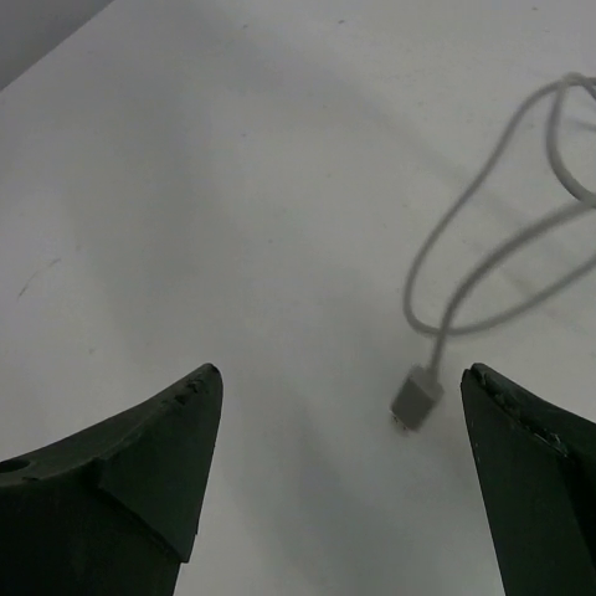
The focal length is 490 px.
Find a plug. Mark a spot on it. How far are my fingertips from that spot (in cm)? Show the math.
Where the fingertips would meet: pixel (340, 379), depth ≈ 14.9 cm
Plug: pixel (421, 391), depth ≈ 25.1 cm
Forward = object depth - fingertip depth = 25.1 - 14.9 = 10.2 cm
Right of the fingertips ≈ 4.1 cm
Down from the fingertips ≈ 2.3 cm
Distance = sqrt(forward^2 + right^2 + down^2) = sqrt(10.2^2 + 4.1^2 + 2.3^2) = 11.2 cm
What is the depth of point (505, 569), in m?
0.112
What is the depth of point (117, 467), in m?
0.080
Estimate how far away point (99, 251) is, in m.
0.360
